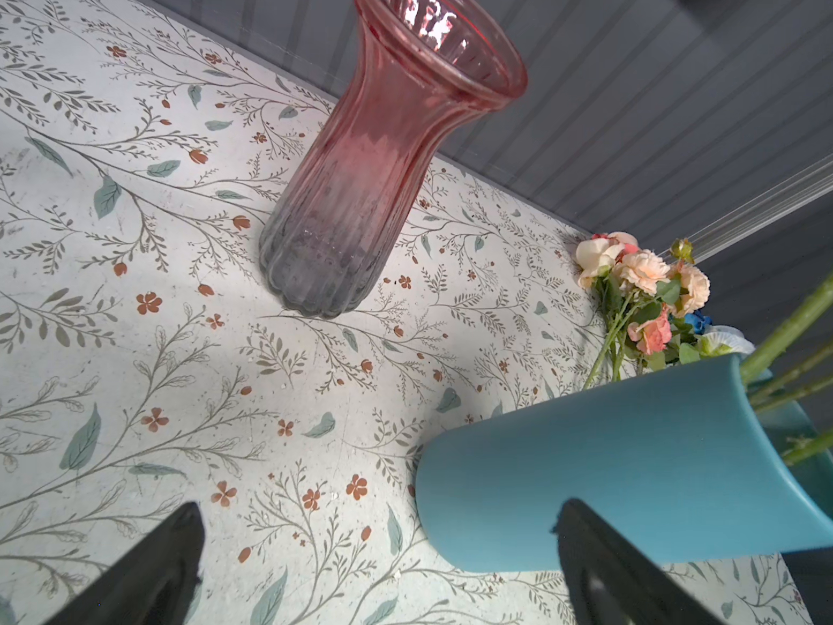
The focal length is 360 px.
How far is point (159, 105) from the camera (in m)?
0.337
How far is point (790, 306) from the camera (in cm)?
58.7
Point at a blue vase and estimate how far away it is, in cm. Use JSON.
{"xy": [646, 466], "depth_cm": 15.3}
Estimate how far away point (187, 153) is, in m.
0.329
